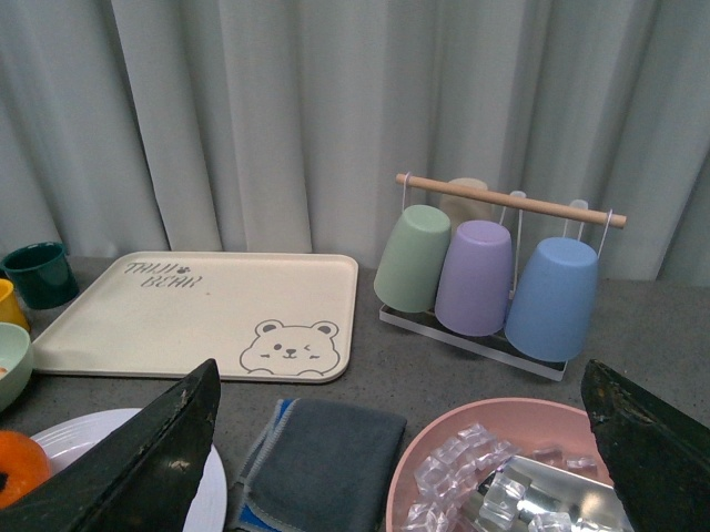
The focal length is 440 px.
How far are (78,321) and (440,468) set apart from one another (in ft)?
1.682

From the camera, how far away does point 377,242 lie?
0.680m

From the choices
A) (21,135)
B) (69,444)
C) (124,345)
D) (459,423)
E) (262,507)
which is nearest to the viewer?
(459,423)

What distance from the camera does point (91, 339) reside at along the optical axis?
0.551 metres

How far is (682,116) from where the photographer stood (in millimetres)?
554

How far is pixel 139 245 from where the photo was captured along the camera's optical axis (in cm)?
71.9

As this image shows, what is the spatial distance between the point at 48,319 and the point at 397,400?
48.5cm

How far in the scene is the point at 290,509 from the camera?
1.146 feet

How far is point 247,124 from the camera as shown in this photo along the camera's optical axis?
22.69 inches

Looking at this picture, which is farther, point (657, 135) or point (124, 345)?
point (657, 135)

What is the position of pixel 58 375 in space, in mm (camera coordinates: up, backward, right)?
(-118, -498, -339)

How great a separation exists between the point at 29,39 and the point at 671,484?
2.437 feet

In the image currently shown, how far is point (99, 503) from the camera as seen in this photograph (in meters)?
0.061

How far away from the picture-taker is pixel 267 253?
2.331 feet

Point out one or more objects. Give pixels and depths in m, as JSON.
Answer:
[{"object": "cup rack", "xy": [527, 204], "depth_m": 0.476}]

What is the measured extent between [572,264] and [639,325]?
10.54 inches

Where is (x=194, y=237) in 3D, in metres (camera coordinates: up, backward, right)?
(0.053, -0.698, -0.255)

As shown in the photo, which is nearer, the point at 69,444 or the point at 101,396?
the point at 69,444
